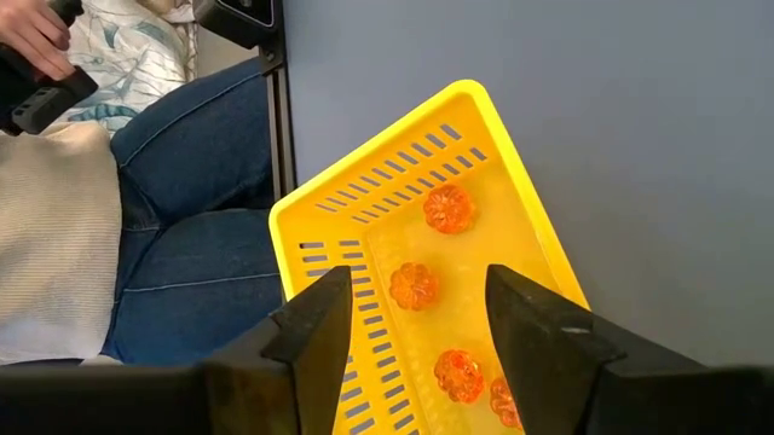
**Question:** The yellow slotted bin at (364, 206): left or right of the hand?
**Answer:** left

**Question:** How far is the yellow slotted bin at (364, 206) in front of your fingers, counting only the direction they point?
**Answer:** approximately 3.5 inches

